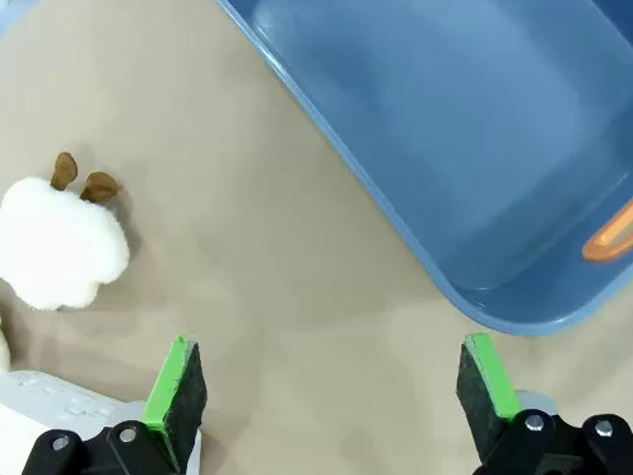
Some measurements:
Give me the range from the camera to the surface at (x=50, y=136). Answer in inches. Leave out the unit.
11.7
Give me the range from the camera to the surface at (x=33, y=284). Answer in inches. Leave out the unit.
9.4
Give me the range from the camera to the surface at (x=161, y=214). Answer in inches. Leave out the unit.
11.0
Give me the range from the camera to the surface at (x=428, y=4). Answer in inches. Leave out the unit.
10.3
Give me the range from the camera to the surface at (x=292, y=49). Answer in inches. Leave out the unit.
10.7
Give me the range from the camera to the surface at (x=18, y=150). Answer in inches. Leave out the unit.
11.9
